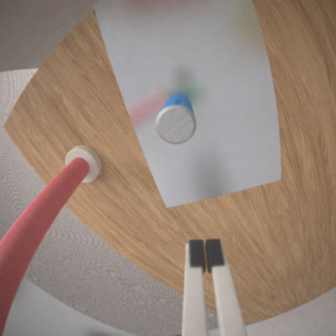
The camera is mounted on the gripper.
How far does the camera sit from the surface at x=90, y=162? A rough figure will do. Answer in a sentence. That's 40 cm.
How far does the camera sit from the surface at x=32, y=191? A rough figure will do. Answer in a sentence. That's 147 cm.
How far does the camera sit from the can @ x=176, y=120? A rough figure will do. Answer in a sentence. That's 23 cm.
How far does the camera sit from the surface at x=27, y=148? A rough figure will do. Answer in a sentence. That's 42 cm.
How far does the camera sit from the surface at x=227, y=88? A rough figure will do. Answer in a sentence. That's 32 cm.
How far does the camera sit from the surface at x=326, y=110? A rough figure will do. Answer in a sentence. That's 31 cm.
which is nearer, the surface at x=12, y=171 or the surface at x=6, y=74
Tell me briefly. the surface at x=6, y=74
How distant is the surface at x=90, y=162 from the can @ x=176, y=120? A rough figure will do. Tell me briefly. Roughly 26 cm in a straight line.
